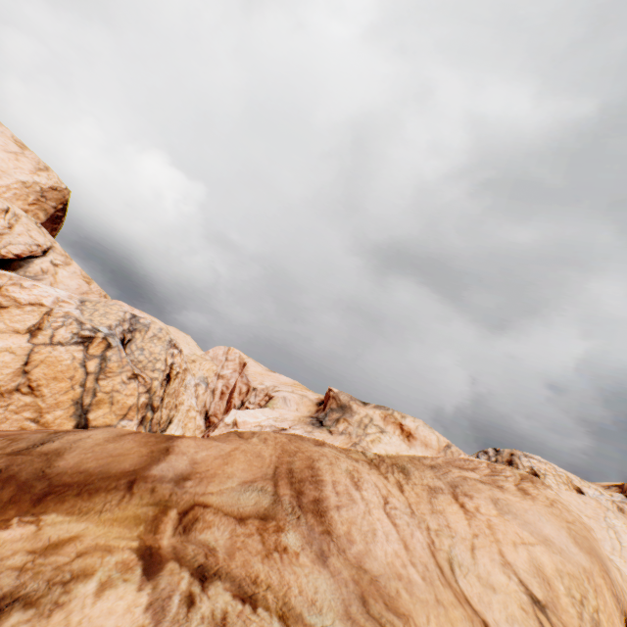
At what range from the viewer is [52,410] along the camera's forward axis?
25734 mm

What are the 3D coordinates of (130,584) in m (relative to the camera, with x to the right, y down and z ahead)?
(-1.94, 2.88, 3.34)

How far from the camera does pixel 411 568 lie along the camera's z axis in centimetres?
472

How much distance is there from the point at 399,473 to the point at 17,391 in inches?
1156

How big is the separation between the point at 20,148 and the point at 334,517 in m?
71.5

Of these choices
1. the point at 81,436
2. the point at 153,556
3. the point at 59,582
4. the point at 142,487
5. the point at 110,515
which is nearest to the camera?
the point at 59,582

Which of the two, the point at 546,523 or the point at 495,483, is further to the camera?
the point at 495,483

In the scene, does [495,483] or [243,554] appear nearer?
[243,554]

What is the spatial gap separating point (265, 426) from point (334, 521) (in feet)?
101

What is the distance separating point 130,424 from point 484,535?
32416 millimetres

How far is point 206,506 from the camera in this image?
477 cm

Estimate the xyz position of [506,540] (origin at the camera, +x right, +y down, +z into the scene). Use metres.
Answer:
(3.88, 4.54, 6.28)

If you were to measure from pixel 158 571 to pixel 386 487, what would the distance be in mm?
5414

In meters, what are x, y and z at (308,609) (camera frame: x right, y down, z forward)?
(-0.06, 3.24, 3.43)

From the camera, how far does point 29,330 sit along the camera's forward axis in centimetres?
2567

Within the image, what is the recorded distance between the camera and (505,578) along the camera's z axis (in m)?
5.51

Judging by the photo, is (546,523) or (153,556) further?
(546,523)

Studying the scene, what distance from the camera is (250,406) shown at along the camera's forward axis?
4112 centimetres

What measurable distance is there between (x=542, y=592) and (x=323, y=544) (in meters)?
4.14

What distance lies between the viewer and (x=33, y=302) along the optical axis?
87.6 ft

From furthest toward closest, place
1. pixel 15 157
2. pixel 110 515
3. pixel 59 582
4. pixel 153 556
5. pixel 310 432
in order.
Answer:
pixel 15 157
pixel 310 432
pixel 110 515
pixel 153 556
pixel 59 582

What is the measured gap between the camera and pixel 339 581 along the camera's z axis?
13.3 ft

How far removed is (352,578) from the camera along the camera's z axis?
416 centimetres
